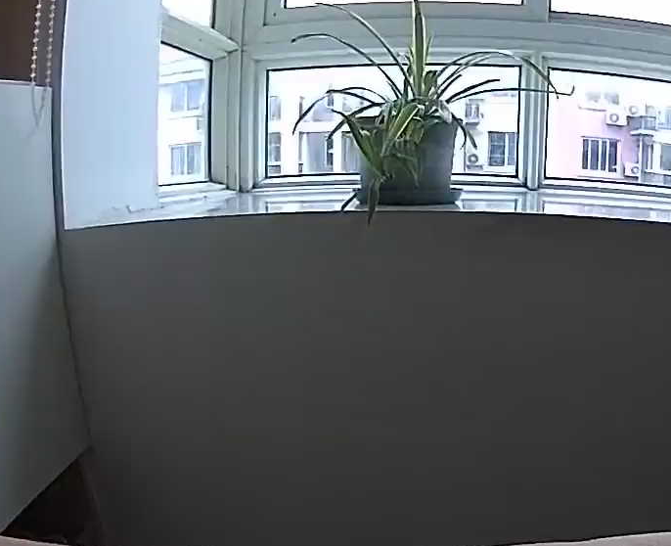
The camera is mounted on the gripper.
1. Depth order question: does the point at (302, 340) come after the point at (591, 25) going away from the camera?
No.
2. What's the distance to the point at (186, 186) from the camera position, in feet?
Around 4.3 feet.
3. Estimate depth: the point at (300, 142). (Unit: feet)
Around 4.9 feet.
